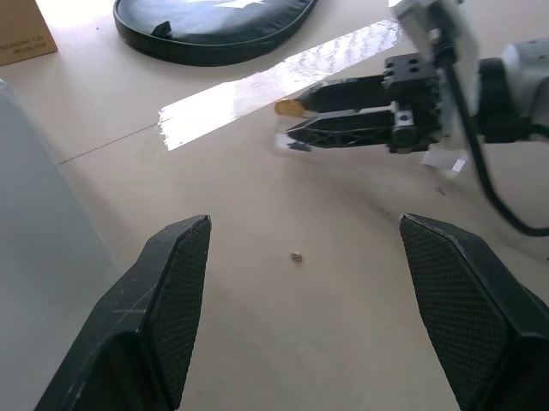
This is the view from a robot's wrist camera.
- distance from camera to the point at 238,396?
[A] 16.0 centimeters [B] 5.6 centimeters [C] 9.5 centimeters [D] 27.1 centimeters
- A
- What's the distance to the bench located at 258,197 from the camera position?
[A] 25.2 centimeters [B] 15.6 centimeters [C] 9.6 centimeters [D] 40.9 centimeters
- A
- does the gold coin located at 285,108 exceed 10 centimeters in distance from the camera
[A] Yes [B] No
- A
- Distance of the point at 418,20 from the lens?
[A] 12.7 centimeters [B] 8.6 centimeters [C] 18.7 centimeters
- C
